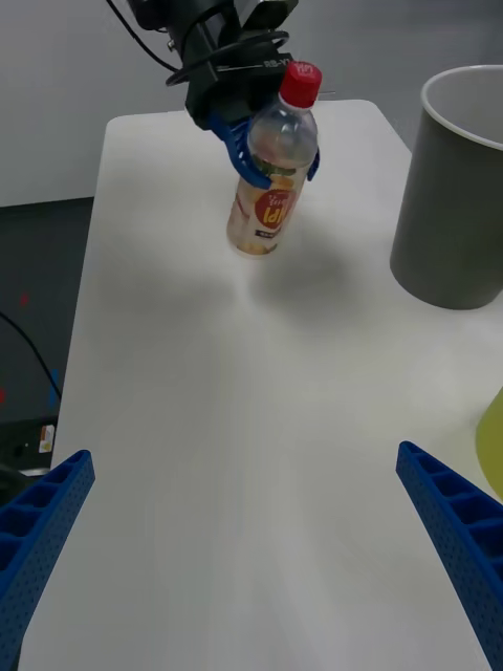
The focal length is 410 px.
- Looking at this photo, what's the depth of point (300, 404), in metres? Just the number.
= 0.443
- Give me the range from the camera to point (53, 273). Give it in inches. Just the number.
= 63.6
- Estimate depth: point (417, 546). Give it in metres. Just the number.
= 0.362
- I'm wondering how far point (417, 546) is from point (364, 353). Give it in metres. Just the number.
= 0.211
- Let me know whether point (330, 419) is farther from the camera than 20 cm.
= yes
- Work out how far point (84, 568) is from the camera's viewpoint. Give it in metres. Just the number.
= 0.334
